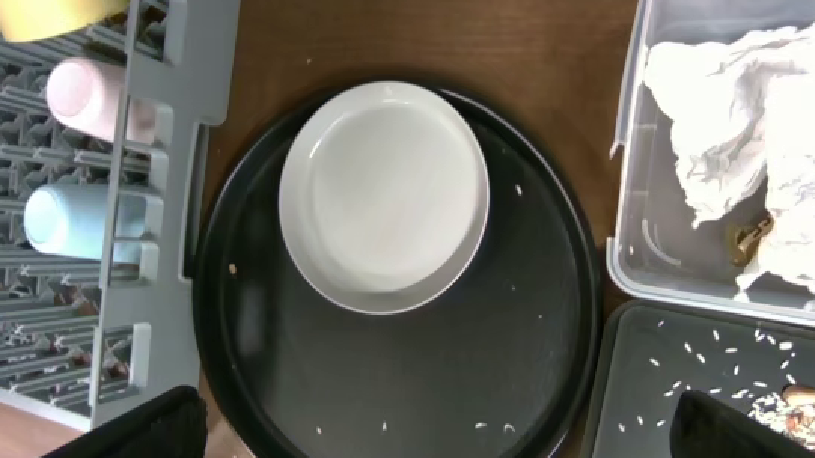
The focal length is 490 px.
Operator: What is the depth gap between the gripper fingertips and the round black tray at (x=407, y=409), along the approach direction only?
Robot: 9.3 inches
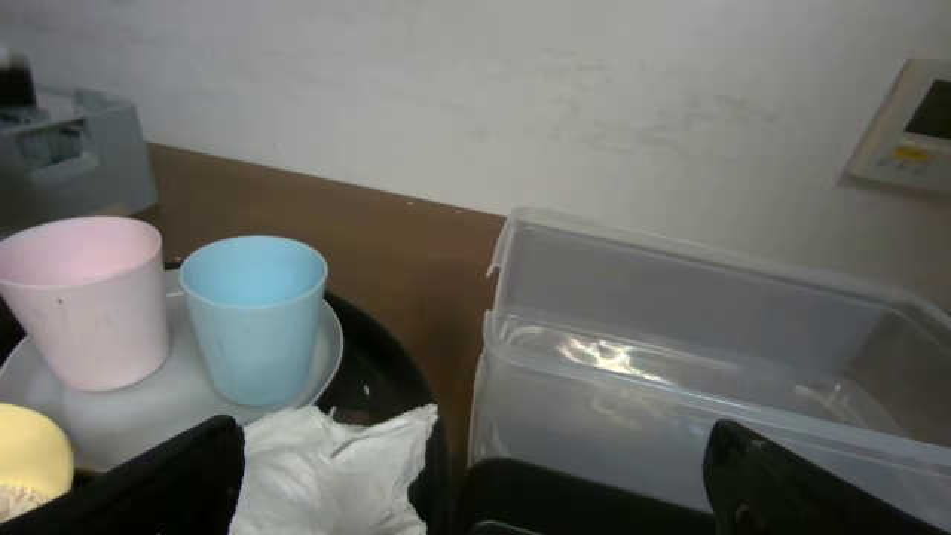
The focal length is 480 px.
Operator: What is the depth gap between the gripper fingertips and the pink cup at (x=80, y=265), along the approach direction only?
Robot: 7.3 inches
